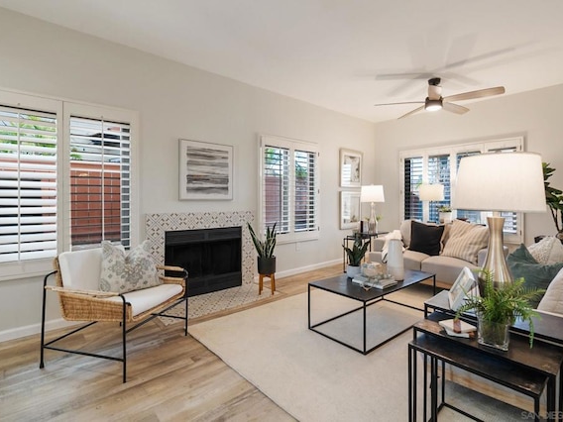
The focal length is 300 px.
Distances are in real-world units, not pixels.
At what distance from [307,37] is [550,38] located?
2424mm

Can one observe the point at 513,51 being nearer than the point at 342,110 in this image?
Yes

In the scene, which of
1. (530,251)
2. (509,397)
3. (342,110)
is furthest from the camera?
(342,110)

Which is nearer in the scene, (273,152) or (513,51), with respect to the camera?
(513,51)

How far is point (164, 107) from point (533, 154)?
3.43 m

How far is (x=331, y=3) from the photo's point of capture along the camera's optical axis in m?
2.53

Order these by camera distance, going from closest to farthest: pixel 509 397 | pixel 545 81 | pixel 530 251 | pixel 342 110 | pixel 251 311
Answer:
1. pixel 509 397
2. pixel 530 251
3. pixel 251 311
4. pixel 545 81
5. pixel 342 110

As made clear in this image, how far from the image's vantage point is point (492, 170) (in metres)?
1.46

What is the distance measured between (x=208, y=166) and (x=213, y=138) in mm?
391

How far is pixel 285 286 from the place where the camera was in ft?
14.0

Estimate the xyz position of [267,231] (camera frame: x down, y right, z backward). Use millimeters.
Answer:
(292, -208, -4377)

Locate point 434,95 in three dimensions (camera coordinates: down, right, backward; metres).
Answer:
(-1.45, 1.92, -3.84)

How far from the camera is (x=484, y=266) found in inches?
60.5

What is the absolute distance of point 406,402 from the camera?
6.05 ft

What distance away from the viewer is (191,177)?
3.76 metres

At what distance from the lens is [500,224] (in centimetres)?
154

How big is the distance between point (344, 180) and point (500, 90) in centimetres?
278

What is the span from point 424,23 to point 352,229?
3.72 metres

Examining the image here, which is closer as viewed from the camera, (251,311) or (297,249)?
(251,311)

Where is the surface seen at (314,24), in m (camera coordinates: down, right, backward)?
(-1.73, 0.31, -2.82)

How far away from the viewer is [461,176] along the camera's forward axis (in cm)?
159

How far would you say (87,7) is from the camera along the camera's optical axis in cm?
258

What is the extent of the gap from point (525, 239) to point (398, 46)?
358 cm
